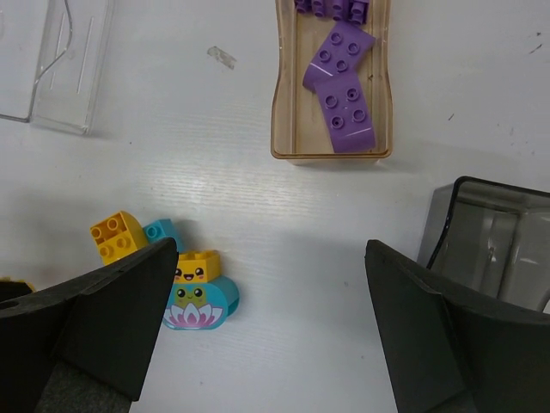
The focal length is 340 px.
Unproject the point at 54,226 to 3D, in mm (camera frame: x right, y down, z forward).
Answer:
(-228, 23, 333)

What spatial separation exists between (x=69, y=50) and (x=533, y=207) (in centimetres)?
43.8

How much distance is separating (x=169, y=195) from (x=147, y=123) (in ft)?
0.238

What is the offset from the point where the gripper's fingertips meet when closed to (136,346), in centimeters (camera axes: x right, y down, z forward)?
(-4.3, 2.8, -3.9)

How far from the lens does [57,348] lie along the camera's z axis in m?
0.072

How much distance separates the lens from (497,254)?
263 mm

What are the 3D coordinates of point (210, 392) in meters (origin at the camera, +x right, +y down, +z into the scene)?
(-0.065, 0.171, 0.303)

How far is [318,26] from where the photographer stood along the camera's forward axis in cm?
29.0

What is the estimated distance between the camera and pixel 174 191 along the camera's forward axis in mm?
311

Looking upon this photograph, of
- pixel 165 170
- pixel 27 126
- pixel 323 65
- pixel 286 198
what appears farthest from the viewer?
pixel 27 126

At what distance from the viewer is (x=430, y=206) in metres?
0.273

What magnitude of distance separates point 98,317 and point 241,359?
23.7 cm

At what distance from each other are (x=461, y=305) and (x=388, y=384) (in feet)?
0.790

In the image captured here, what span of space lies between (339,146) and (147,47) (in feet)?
0.699

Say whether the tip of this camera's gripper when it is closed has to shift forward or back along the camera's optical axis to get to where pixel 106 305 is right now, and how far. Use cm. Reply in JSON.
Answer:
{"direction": "back", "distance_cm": 5.7}

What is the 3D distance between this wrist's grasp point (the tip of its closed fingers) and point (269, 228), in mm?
146

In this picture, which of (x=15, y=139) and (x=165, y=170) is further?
(x=15, y=139)

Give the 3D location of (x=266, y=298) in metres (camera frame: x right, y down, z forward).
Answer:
(-0.014, 0.082, 0.295)

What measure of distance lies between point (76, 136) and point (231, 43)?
0.586 ft

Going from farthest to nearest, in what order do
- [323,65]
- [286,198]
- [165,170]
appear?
1. [165,170]
2. [286,198]
3. [323,65]

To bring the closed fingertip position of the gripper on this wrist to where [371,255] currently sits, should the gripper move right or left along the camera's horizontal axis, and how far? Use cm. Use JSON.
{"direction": "right", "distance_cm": 4.2}

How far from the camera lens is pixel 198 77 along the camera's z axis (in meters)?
0.309

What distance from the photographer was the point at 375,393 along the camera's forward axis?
278 mm

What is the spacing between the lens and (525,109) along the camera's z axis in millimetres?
261

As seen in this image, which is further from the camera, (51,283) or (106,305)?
(51,283)

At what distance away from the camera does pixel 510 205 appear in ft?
0.851

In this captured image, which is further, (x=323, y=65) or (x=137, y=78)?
(x=137, y=78)
